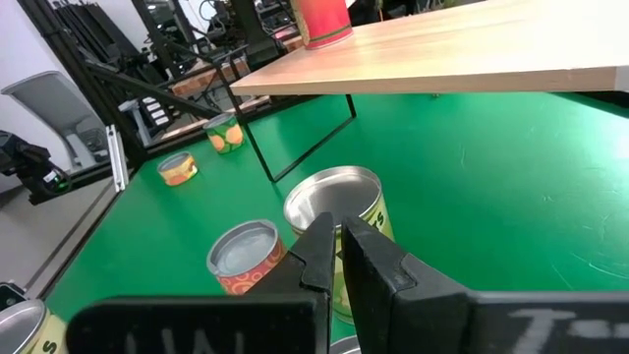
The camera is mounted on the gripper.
| the can at 248,251 horizontal offset from tool tip (m) | left: 0.067 |
| fingertip approach offset of the can at 248,251 (m) | 0.134 |
| Wrist camera up/down from the gripper's centerline toward the can at 248,251 | down |
